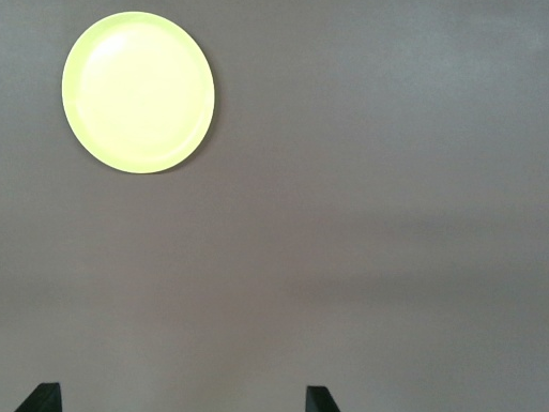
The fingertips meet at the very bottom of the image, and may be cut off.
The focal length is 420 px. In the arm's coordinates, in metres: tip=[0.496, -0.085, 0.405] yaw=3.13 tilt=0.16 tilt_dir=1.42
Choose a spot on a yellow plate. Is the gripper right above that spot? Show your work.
Yellow plate: pixel (139, 92)
Spot straight below the gripper: (211, 206)
Gap right in the picture ~ -0.087 m
Gap up in the picture ~ 0.145 m
Picture right, in the arm's axes = (cos(yaw), sin(yaw)) = (cos(3.13), sin(3.13)) = (-1.000, 0.012)
Picture up, in the arm's axes = (-sin(yaw), cos(yaw)) = (-0.012, -1.000)
Move = gap right * picture right + gap up * picture up = -0.087 * (-1.000, 0.012) + 0.145 * (-0.012, -1.000) = (0.085, -0.146) m
Goal = tip + move = (0.496, -0.085) + (0.085, -0.146) = (0.581, -0.231) m
Distance to move = sqrt(0.085**2 + (-0.146)**2) = 0.169 m
Lined up (within 0.02 m)? 0.169 >= 0.02, so no
